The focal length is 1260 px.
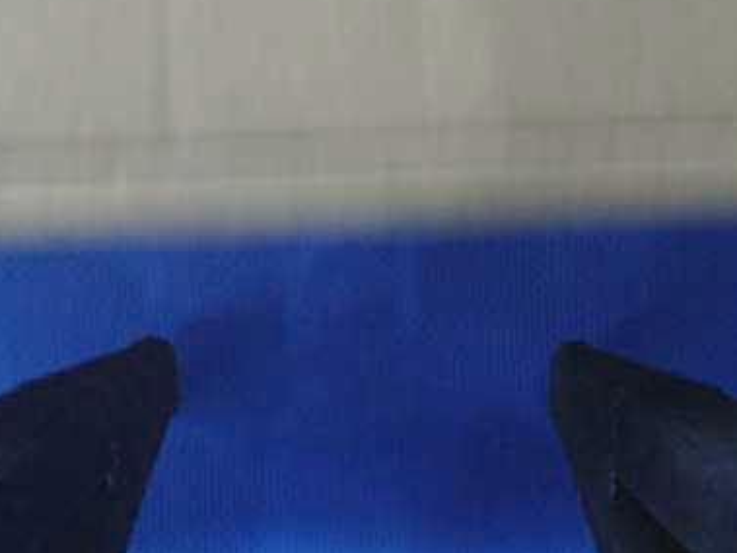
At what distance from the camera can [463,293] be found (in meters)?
0.171

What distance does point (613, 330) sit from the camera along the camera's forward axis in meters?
0.172

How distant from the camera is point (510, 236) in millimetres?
170

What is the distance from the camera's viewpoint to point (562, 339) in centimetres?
17.2

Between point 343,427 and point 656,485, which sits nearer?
point 656,485

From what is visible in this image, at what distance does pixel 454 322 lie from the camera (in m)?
0.171

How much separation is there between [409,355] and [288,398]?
17mm

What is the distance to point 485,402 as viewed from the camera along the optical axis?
173mm

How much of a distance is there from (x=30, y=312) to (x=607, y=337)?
0.078 metres

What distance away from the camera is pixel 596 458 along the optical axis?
149mm

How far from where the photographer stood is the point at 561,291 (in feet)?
0.561

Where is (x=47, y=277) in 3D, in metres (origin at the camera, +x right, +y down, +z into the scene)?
(-0.043, 0.000, 0.168)

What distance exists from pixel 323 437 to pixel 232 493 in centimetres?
1.5

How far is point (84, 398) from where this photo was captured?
135 millimetres

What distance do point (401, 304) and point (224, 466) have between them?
33 millimetres

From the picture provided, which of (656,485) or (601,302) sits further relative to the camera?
(601,302)

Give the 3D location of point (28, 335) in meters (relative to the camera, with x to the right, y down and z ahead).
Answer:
(-0.046, 0.008, 0.169)

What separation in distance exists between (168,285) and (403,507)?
0.045 m

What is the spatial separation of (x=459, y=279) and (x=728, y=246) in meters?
0.036

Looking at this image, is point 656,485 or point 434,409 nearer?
point 656,485

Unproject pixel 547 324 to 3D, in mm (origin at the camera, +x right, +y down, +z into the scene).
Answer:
(24, 6, 172)
